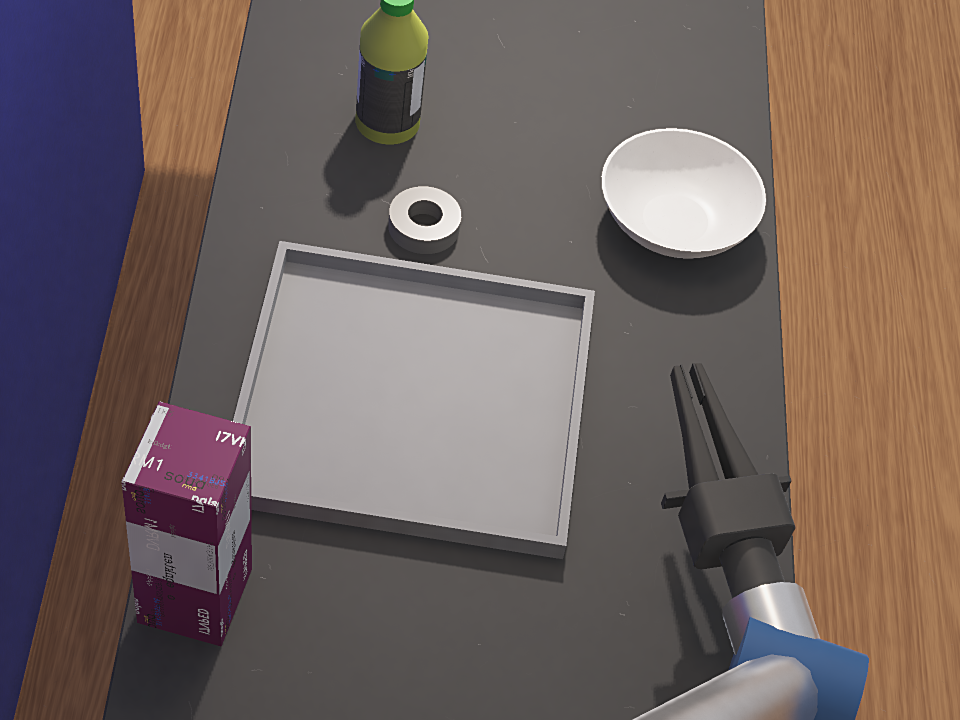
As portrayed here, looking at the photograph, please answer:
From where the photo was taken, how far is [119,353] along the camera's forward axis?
249.1cm

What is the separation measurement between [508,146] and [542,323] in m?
0.218

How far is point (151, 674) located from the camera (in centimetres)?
135.9

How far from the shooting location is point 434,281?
1607mm

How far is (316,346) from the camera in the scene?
1.557 metres

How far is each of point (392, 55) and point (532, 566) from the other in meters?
0.489

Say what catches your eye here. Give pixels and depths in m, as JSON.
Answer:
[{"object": "box", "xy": [189, 522], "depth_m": 1.246}, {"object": "bottle", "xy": [391, 73], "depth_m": 1.641}]

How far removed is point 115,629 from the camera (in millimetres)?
2235

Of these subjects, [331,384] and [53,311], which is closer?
[331,384]

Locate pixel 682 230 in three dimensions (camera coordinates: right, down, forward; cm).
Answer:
(18.8, -12.0, 167.9)

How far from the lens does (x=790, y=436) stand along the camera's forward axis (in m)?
2.516

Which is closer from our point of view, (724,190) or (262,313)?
(262,313)

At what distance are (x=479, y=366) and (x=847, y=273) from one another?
1.282 metres

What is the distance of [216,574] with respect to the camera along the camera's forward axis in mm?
1293

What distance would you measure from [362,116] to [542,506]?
44.4 centimetres

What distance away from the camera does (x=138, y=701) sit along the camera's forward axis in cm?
134.4

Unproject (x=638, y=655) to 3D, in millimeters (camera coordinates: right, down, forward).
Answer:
(124, 231, 1408)

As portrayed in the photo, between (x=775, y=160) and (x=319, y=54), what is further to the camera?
(x=775, y=160)
